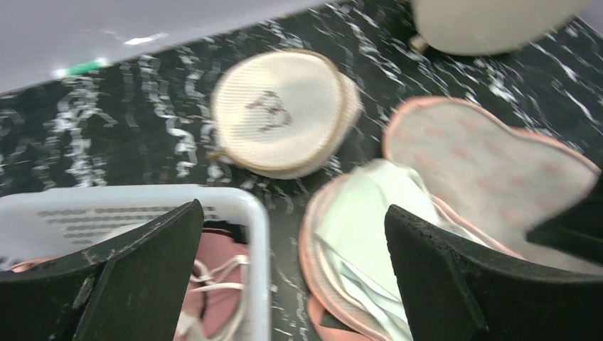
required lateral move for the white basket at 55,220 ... left
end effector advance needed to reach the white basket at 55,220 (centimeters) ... 6.8
